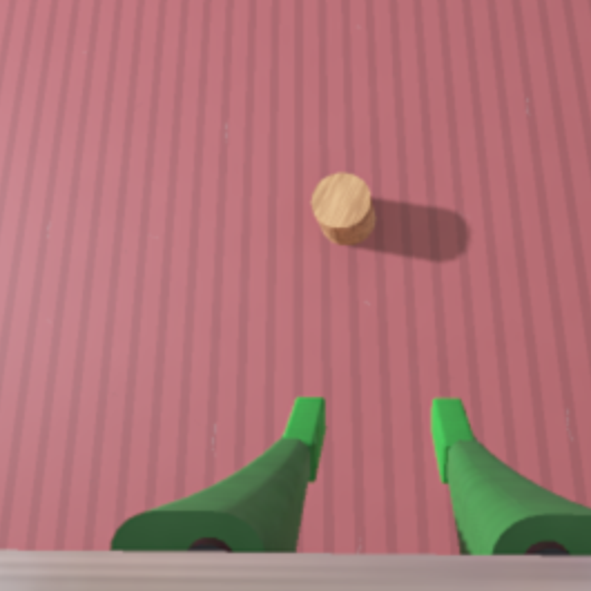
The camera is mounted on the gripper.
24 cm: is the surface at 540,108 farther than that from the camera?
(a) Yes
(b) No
(a) Yes
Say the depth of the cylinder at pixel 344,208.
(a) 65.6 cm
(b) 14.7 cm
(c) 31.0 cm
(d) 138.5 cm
(c) 31.0 cm
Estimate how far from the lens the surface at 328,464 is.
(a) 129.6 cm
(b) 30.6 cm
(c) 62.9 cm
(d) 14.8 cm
(b) 30.6 cm
